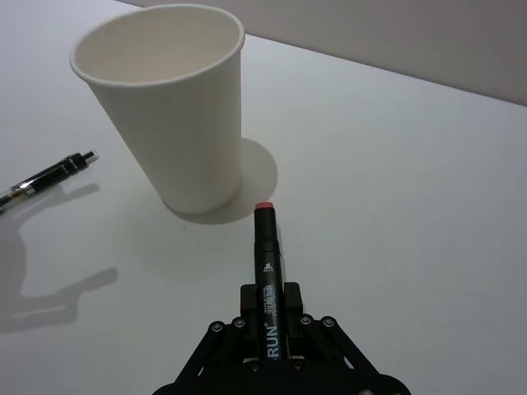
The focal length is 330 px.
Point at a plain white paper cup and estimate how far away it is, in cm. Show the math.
Pixel: (182, 123)
Edges: (124, 141), (240, 61)
Size in the image = √((240 − 124)² + (141 − 61)²) = 141 px
True size ≈ 8.2 cm
Depth = focal length × true size / size in the image = 330 × 8.2 / 141 = 19.2 cm
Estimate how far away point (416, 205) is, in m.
0.25
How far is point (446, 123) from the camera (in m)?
0.30
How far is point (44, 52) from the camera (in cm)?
41.4
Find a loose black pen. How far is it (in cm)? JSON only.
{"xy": [49, 176], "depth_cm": 26.0}
